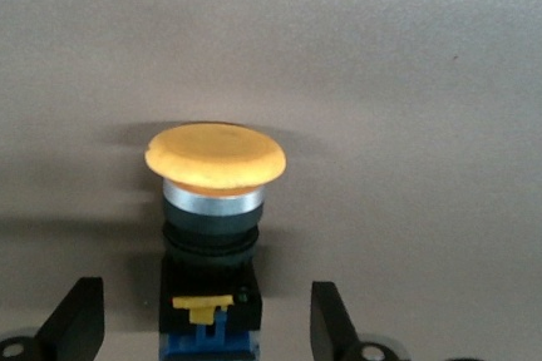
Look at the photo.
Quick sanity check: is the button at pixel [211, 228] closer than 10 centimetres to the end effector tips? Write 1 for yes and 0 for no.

1

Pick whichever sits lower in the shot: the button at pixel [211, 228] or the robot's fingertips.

the robot's fingertips

